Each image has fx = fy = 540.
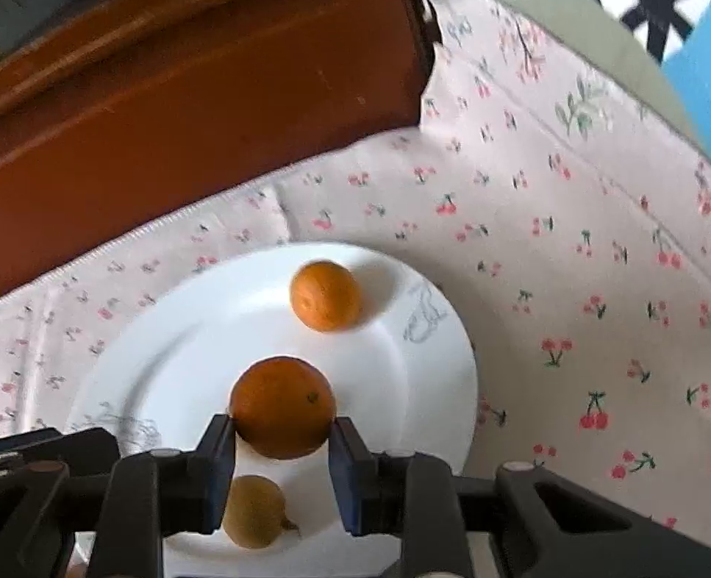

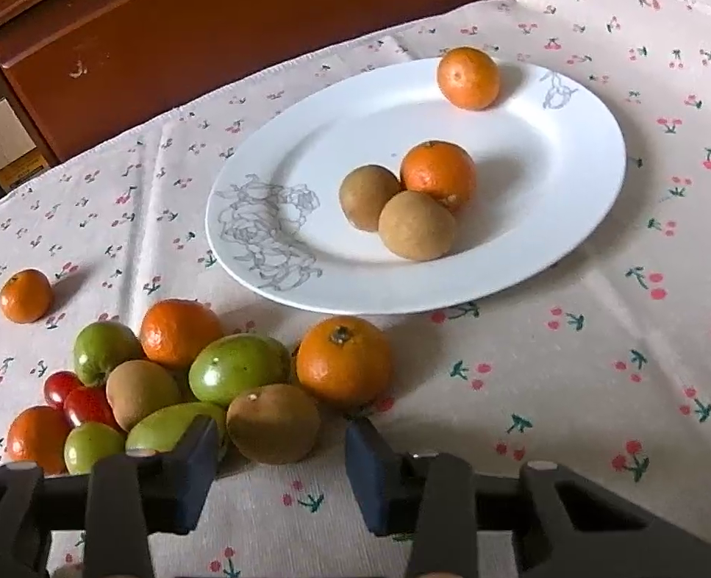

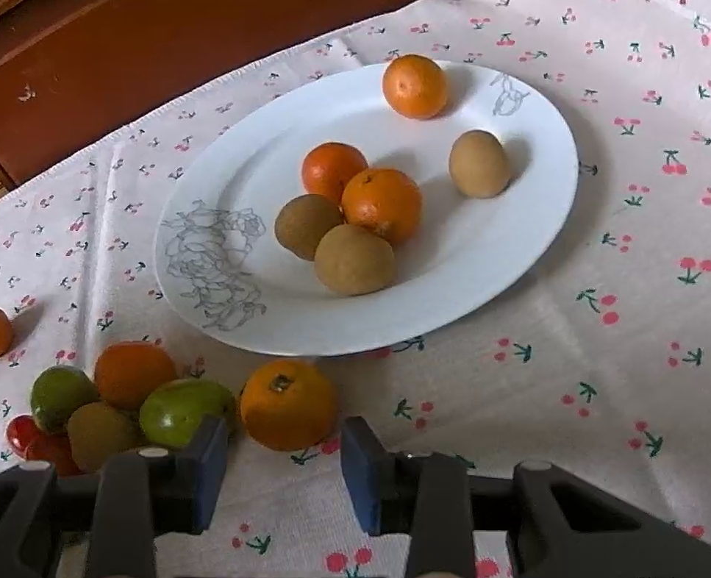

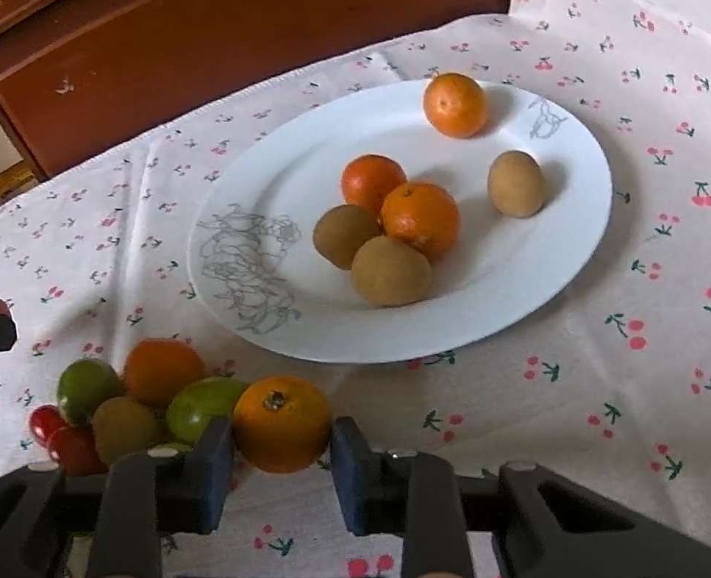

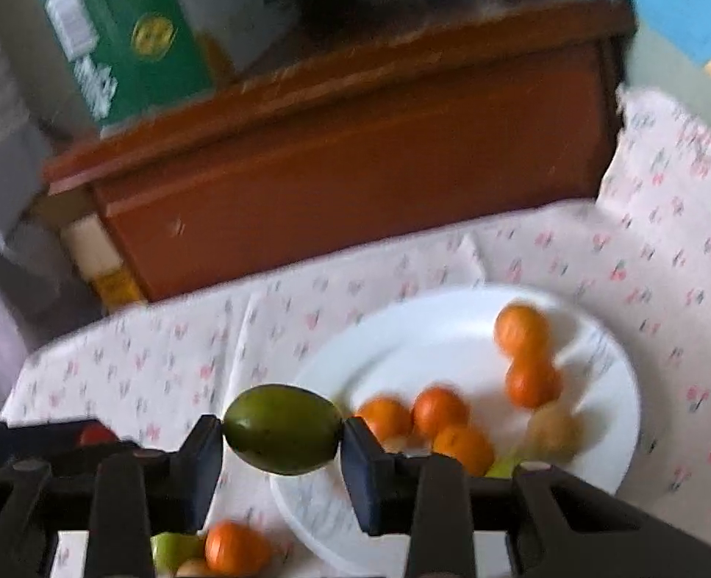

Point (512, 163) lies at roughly 419 mm from the camera.
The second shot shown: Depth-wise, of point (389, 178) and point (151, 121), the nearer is point (389, 178).
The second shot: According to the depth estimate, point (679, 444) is 138 mm from the camera.
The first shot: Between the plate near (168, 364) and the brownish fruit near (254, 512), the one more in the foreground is the brownish fruit.
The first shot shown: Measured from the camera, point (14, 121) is 304 mm away.
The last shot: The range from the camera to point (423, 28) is 354 mm.
